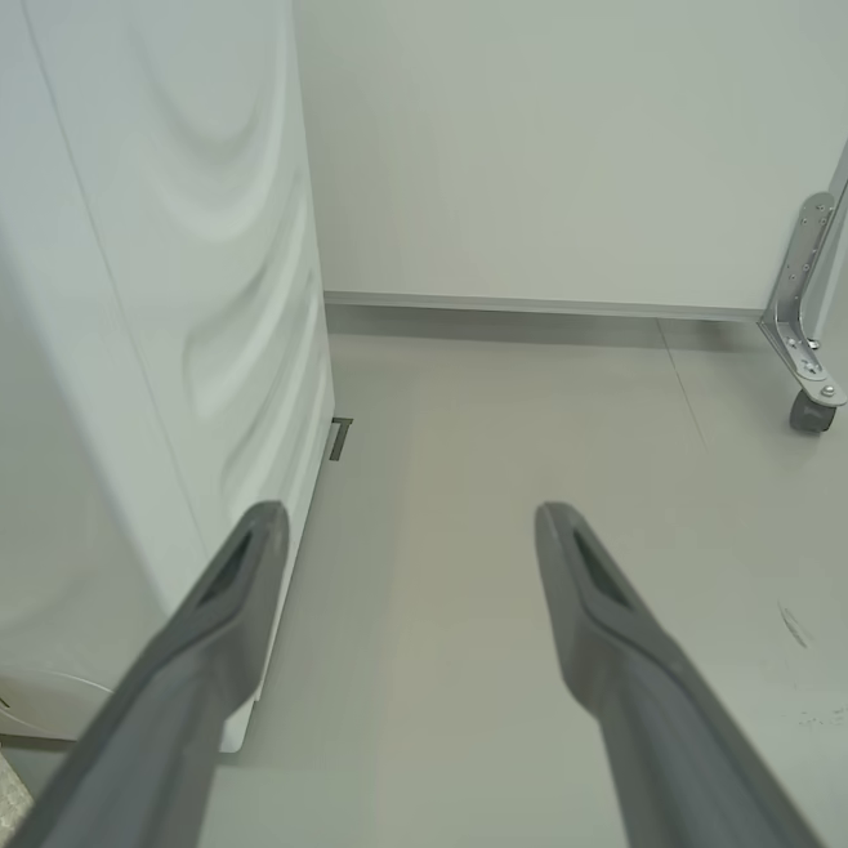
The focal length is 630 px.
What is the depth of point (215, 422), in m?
0.376
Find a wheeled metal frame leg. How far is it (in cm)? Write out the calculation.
Pixel: (819, 397)
Endpoints: (795, 226), (805, 430)
Size in the image = sqrt((805 - 795)**2 + (430 - 226)**2) = 204 px
Real size ~ 24.7 cm
Depth = focal length * real size / size in the image = 630 * 24.7 / 204 = 76.3 cm
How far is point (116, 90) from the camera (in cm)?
25.5
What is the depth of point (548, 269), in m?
0.803
